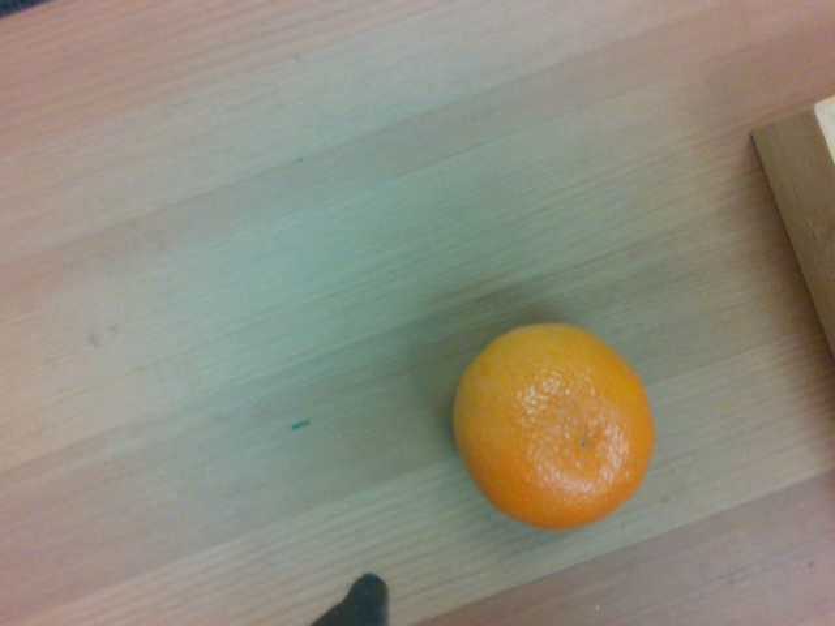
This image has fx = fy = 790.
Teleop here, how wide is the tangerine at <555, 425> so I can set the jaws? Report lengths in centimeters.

~5 centimeters.

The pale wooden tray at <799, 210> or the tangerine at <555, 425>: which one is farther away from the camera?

The pale wooden tray.

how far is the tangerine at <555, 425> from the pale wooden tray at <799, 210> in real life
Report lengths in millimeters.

~96 millimeters.

